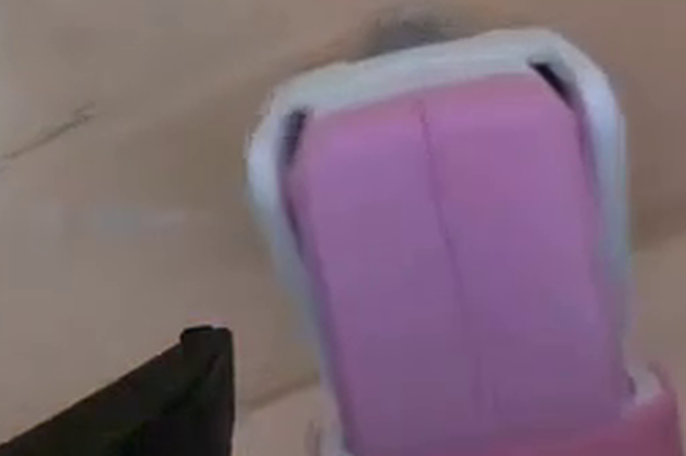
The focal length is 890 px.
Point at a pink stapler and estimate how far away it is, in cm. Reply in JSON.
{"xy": [435, 148], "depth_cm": 6.1}
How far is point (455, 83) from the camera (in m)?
0.064
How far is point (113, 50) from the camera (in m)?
0.101
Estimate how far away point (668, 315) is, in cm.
12.6
